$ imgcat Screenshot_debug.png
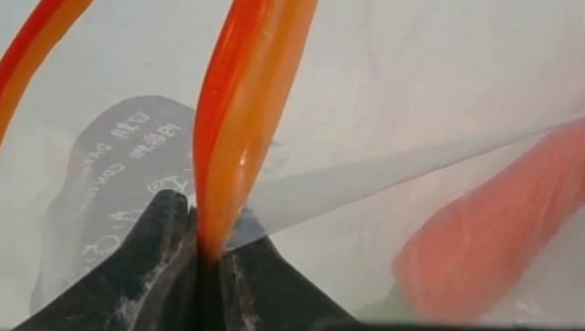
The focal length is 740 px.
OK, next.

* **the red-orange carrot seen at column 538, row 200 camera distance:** 342mm
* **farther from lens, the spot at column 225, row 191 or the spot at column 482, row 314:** The spot at column 482, row 314
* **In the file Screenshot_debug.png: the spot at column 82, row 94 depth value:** 426mm
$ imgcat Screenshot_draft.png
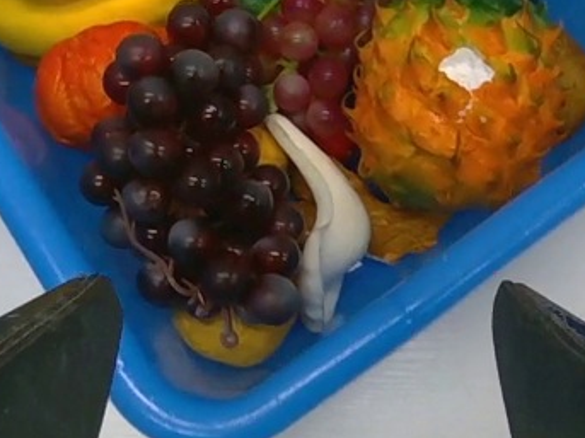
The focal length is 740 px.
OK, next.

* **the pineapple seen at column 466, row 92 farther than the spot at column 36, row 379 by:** 193mm
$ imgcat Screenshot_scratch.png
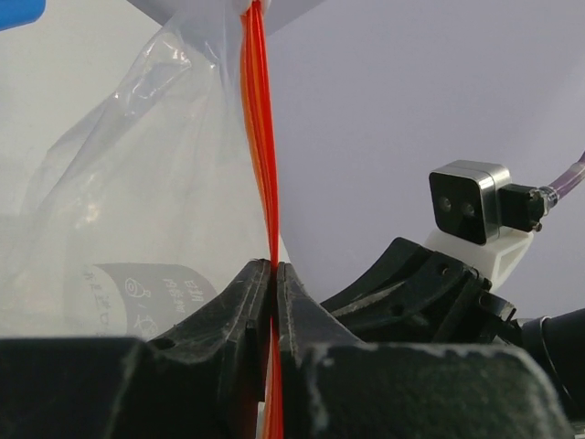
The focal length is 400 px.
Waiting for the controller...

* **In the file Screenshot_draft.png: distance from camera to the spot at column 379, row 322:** 259mm
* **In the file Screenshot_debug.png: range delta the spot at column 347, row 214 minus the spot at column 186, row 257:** 264mm
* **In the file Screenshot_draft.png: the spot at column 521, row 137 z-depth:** 307mm
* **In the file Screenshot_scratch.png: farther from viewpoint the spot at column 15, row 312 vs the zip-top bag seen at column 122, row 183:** The zip-top bag seen at column 122, row 183
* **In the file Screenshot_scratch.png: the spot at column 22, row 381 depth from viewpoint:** 31mm
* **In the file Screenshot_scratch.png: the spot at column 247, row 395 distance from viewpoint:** 75mm
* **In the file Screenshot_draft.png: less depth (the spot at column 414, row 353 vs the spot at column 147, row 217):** The spot at column 147, row 217
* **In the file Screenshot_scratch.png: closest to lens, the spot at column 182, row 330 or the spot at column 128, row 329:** The spot at column 182, row 330
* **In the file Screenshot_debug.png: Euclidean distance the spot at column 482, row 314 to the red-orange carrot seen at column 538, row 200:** 57mm
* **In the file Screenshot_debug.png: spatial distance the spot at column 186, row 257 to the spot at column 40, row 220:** 347mm
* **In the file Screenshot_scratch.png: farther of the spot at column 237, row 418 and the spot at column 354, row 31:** The spot at column 354, row 31
